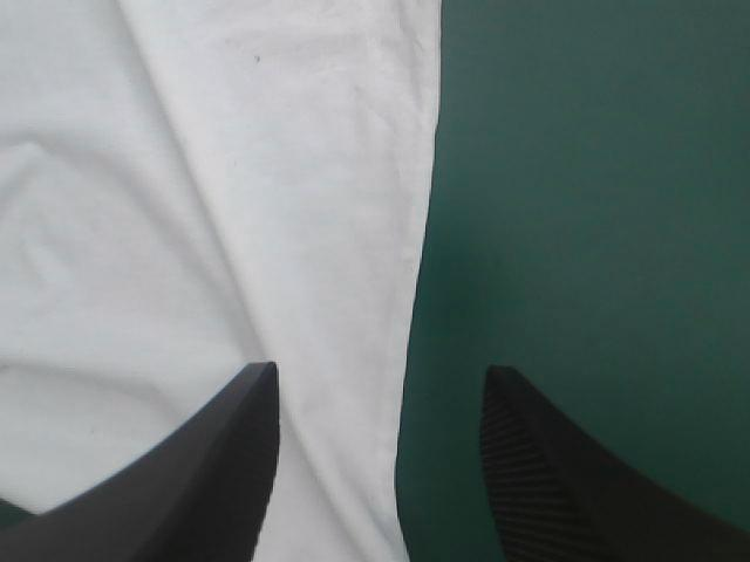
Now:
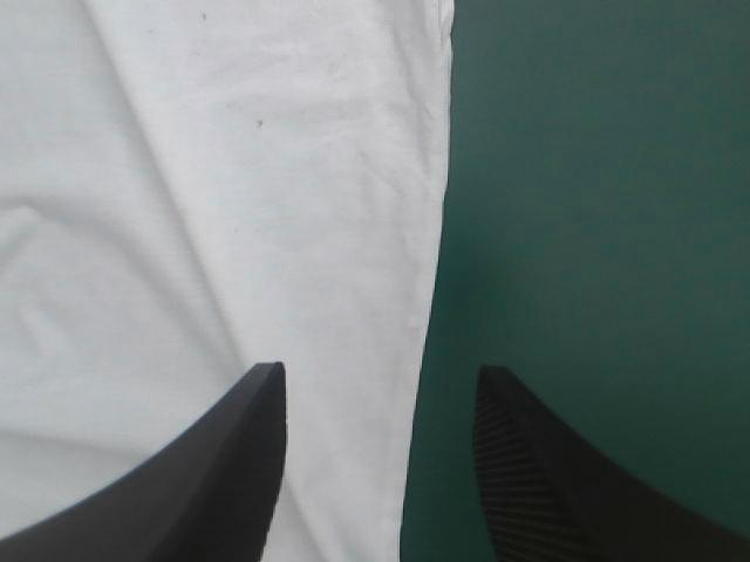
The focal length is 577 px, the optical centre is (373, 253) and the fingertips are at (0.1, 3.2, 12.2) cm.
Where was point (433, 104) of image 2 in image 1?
[425, 37]
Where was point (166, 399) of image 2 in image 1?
[167, 333]
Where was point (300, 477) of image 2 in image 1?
[298, 403]
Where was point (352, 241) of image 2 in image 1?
[346, 175]
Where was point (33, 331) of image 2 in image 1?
[36, 266]
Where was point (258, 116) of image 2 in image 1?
[256, 52]
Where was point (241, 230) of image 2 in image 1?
[241, 164]
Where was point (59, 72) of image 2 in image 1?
[64, 9]
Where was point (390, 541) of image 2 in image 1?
[386, 471]
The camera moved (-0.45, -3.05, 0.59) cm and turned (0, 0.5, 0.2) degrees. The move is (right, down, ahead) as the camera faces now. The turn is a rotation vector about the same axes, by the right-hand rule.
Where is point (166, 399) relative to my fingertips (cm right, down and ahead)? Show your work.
Same point in image 1: (167, 333)
Lens distortion: small
Without the rotation = (167, 333) rotated by (0, -0.5, -0.2) degrees = (162, 334)
Disparity in y = 334 - 399 = -65 px
Pixels from centre = 334 - 253 = 81 px
Depth = (focal length · move down - pixels from centre · move ahead) / disparity = (577 · (-3.05) - 81 · 0.59) / (-65) = (-1759.85 - 47.79) / (-65) = -1807.64 / (-65) = 27.8 cm
Right of the camera = (x - centre x) · depth / focal length = (166 - 373) · 27.8 / 577 = -10.0 cm
Down from the camera = (y - centre y) · depth / focal length = (399 - 253) · 27.8 / 577 = 7.0 cm
From the fingertips = (right, down, depth) - fingertips = (-10.0, 7.0, 27.8) - (0.1, 3.2, 12.2) = (-10.1, 3.8, 15.6) cm
If I closed now, would that point be between the fingertips? no
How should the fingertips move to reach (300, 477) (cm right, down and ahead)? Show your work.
Same point in image 1: (298, 403)
Lens distortion: small
Without the rotation = (298, 403) rotated by (0, -0.5, -0.2) degrees = (293, 403)
Disparity in y = 403 - 477 = -74 px
Pixels from centre = 403 - 253 = 150 px
Depth = (focal length · move down - pixels from centre · move ahead) / disparity = (577 · (-3.05) - 150 · 0.59) / (-74) = (-1759.85 - 88.5) / (-74) = -1848.35 / (-74) = 25.0 cm
Right of the camera = (x - centre x) · depth / focal length = (300 - 373) · 25.0 / 577 = -3.2 cm
Down from the camera = (y - centre y) · depth / focal length = (477 - 253) · 25.0 / 577 = 9.7 cm
From the fingertips = (right, down, depth) - fingertips = (-3.2, 9.7, 25.0) - (0.1, 3.2, 12.2) = (-3.3, 6.5, 12.8) cm
If I closed now, would that point be between the fingertips? no
